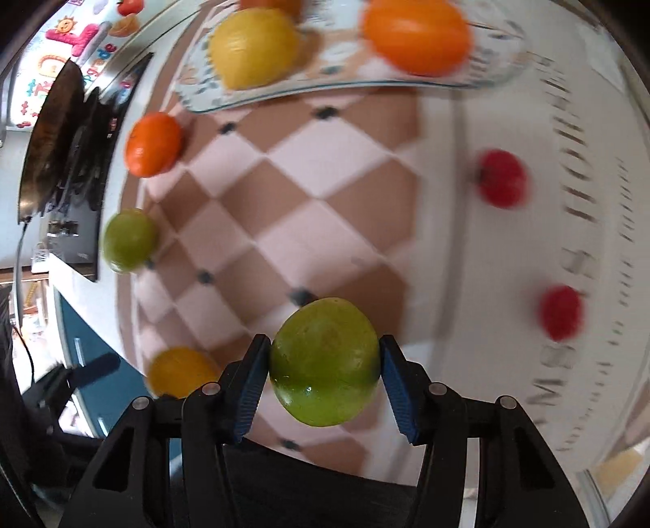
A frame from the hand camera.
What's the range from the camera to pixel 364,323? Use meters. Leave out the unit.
0.104
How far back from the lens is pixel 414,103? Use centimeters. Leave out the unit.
11.9
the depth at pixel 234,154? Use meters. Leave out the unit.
0.162
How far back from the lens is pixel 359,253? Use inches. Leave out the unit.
5.5
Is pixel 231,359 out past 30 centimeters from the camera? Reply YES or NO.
NO
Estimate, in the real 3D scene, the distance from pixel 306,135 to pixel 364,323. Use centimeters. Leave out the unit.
12.1
